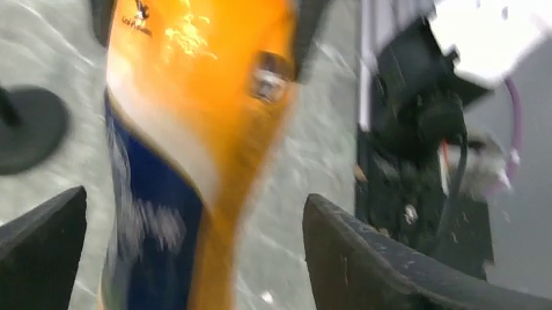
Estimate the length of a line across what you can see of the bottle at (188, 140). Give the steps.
Actual span ≈ 4.8 cm
Endpoints: (108, 138), (273, 143)
Span in the image = √((273 − 108)² + (143 − 138)²) = 165 px
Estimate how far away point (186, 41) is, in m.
0.109
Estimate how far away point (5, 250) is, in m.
0.095
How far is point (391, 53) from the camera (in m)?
0.383
